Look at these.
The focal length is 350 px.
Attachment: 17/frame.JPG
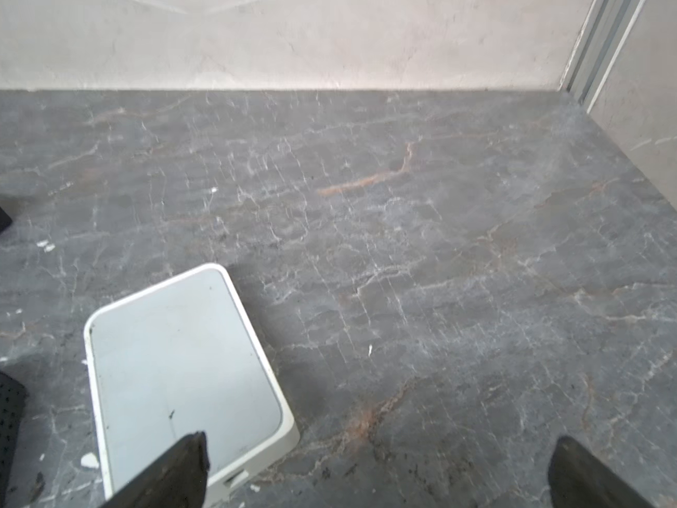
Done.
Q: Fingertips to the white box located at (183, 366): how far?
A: 114 millimetres
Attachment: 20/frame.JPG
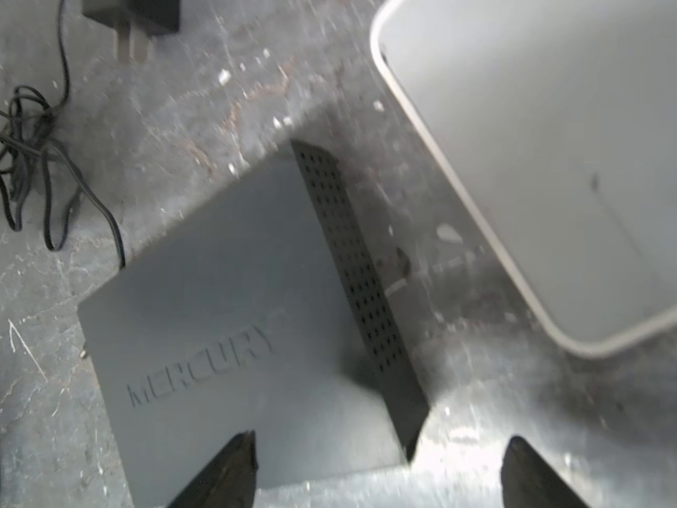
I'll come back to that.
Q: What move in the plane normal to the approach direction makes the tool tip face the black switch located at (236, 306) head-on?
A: 52 millimetres to the left; 11 millimetres up
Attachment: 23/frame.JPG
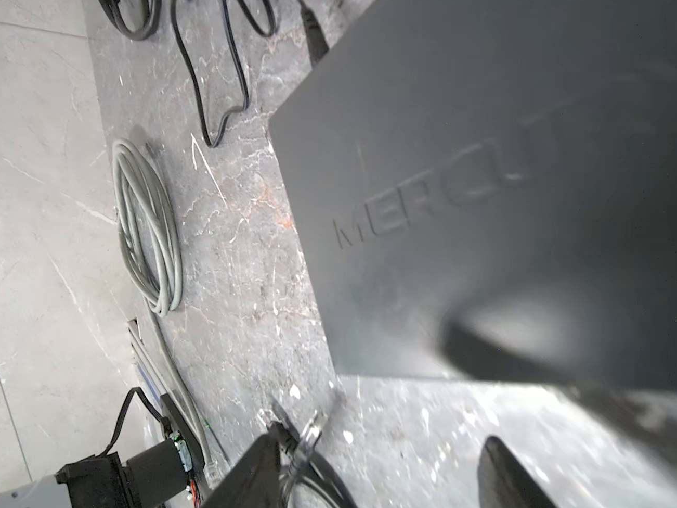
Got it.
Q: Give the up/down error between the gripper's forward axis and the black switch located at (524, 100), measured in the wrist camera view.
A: 81 millimetres up
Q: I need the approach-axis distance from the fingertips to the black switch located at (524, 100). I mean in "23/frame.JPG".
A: 17 millimetres
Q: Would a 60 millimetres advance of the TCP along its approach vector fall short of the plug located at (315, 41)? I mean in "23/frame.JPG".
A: yes
